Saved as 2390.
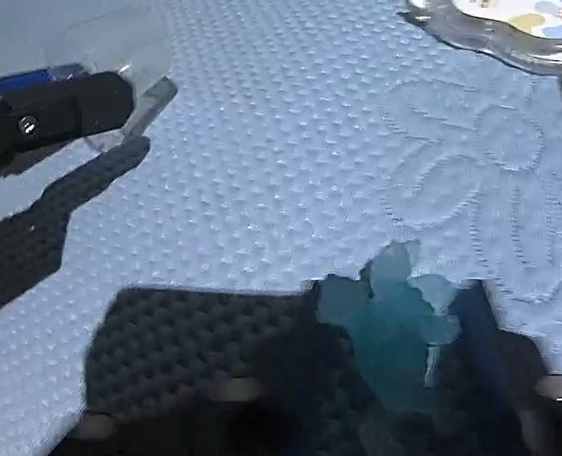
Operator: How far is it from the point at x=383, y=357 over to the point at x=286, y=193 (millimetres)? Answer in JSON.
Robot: {"estimate_mm": 68}
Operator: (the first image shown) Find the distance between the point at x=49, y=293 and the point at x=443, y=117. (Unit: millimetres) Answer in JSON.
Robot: {"estimate_mm": 158}
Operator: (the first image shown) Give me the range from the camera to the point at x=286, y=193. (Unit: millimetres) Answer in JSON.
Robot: {"estimate_mm": 163}
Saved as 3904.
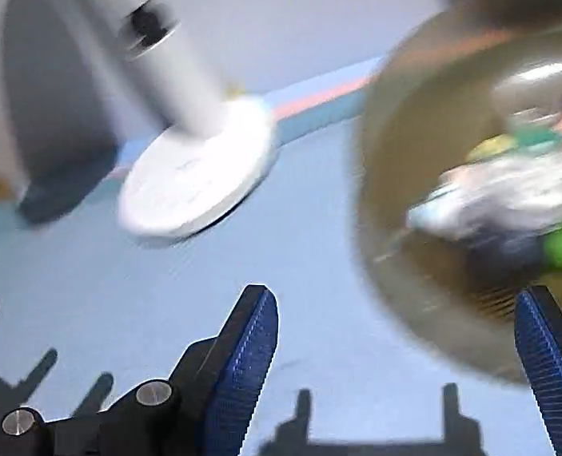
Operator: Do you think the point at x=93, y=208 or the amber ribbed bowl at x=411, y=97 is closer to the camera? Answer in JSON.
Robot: {"estimate": "amber ribbed bowl at x=411, y=97"}
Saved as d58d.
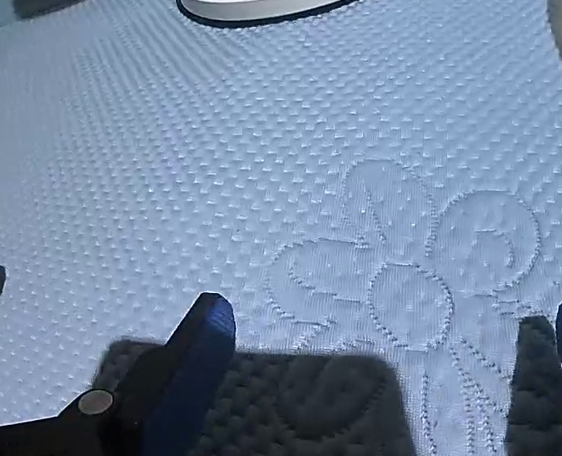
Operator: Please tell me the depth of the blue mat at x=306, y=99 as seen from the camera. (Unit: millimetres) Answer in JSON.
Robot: {"estimate_mm": 199}
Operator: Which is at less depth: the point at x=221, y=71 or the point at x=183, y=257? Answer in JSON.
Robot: {"estimate": "point at x=183, y=257"}
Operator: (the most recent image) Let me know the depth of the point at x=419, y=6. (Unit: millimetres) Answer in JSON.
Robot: {"estimate_mm": 217}
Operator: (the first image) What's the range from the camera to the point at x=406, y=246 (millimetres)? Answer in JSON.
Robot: {"estimate_mm": 141}
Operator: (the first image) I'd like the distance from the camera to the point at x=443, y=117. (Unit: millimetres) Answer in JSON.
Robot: {"estimate_mm": 162}
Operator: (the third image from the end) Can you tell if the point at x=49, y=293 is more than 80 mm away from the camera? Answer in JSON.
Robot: {"estimate": true}
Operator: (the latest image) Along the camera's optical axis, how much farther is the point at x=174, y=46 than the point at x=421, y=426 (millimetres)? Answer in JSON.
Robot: {"estimate_mm": 140}
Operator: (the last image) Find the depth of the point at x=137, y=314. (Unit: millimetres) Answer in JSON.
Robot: {"estimate_mm": 162}
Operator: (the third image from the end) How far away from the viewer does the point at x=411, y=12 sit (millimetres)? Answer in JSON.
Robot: {"estimate_mm": 195}
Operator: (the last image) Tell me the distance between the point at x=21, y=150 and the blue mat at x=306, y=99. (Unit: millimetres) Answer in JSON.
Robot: {"estimate_mm": 161}
